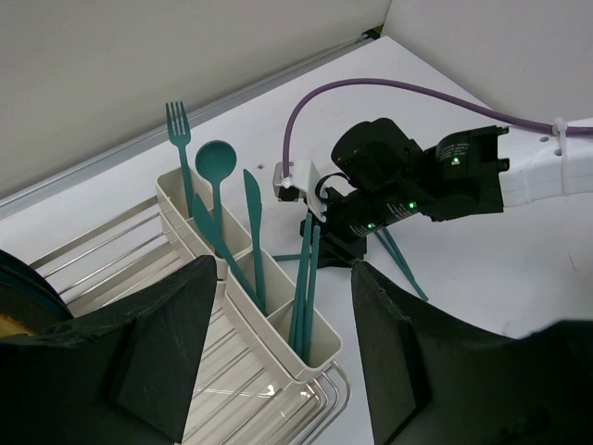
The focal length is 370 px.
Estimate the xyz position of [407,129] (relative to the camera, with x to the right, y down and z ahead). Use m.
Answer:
(0.226, -0.196, 0.740)

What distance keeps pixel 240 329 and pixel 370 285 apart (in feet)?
1.06

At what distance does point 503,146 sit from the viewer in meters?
0.34

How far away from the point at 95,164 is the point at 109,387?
2.067ft

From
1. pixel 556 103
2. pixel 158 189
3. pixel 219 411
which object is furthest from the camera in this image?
pixel 556 103

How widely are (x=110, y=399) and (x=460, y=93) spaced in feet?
3.02

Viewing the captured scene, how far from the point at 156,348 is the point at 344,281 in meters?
0.48

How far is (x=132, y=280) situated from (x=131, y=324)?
443 millimetres

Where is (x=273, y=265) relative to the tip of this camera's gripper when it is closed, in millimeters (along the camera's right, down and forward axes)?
(-16, 23, 210)

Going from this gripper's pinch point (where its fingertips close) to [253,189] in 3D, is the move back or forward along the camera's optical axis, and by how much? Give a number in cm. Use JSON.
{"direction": "forward", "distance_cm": 17.9}

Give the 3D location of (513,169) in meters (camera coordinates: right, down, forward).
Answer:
(0.195, -0.051, 0.323)

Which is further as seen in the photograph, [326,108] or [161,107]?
[326,108]

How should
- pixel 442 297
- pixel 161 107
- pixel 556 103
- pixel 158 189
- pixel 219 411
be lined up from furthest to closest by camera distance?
1. pixel 556 103
2. pixel 161 107
3. pixel 442 297
4. pixel 219 411
5. pixel 158 189

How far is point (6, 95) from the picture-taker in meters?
0.46

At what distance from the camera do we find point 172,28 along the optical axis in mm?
554

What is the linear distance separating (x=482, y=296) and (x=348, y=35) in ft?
2.19

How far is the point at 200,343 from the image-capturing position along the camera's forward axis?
12.9 cm

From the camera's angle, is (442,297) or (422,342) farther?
(442,297)

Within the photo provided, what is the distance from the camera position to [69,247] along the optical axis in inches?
15.21

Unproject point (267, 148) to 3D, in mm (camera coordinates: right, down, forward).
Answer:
(-53, -140, 665)

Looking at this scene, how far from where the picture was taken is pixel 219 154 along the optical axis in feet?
1.19

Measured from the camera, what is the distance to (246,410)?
421 millimetres

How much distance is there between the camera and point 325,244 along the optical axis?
46.7 cm

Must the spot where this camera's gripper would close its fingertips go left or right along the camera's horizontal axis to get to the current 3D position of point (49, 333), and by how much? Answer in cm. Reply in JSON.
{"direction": "left", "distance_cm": 4.5}

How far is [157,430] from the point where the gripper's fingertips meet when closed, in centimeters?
7.4

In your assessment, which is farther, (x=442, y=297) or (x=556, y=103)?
(x=556, y=103)

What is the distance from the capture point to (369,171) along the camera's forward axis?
1.245 ft
